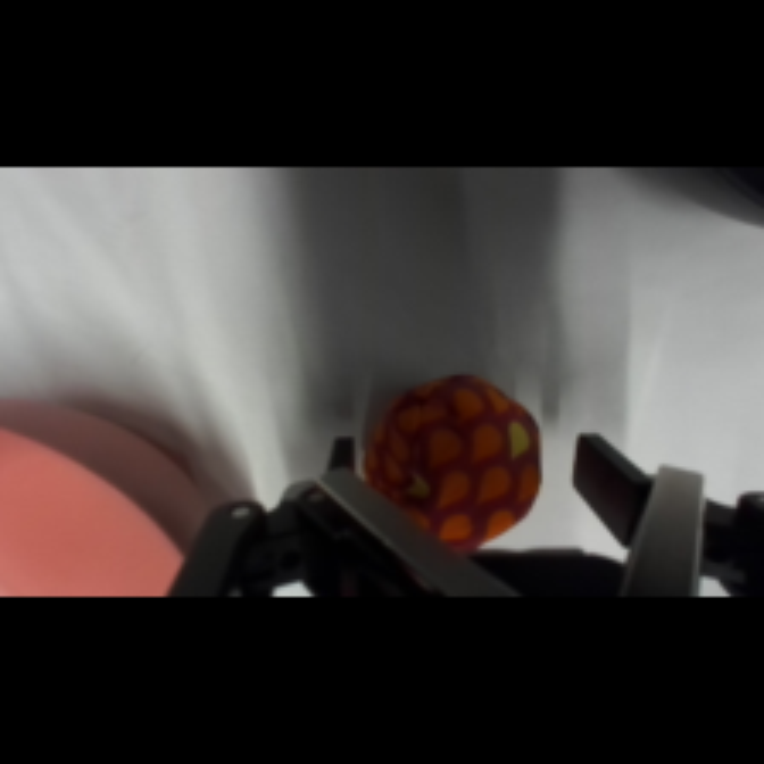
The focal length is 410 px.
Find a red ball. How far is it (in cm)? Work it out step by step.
Pixel: (455, 462)
Endpoints: (393, 403), (526, 509)
Span in the image = √((526 − 393)² + (509 − 403)²) = 170 px
True span ≈ 5.8 cm
Distance = focal length × true span ÷ span in the image = 410 × 5.8 ÷ 170 = 14.0 cm
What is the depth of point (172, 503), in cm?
13.8
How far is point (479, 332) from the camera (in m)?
0.170
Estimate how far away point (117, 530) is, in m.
0.190
